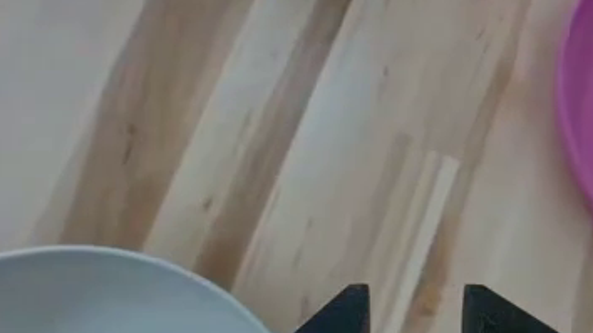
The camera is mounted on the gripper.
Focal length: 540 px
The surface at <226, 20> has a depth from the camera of 28.0 centimeters.
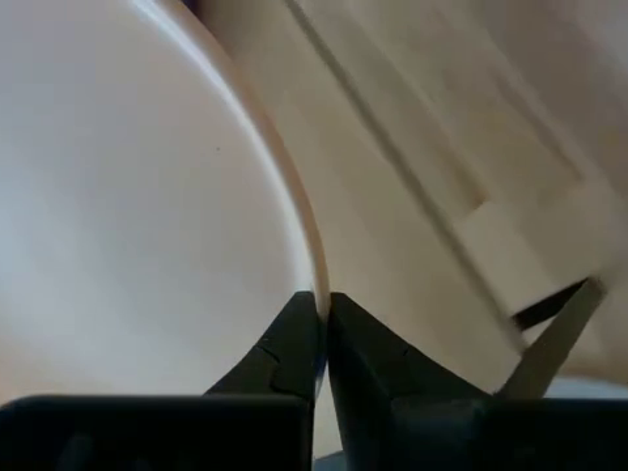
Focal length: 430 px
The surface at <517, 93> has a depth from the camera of 26.6 centimeters.
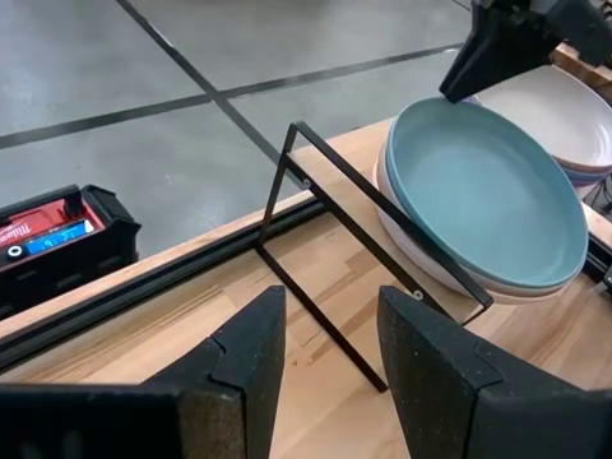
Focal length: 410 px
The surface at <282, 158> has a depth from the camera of 36.7 centimeters.
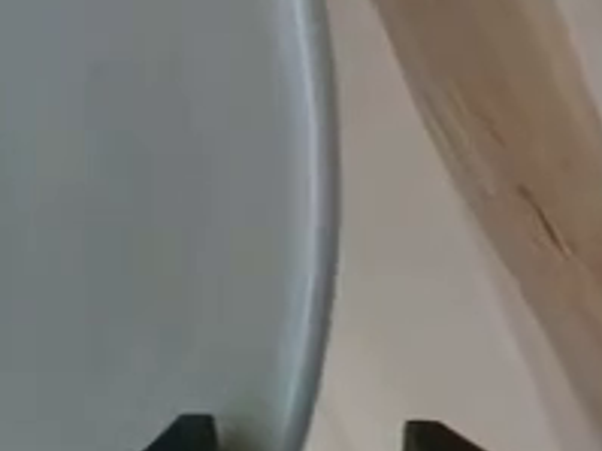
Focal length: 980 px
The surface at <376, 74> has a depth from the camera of 27.3 centimeters.
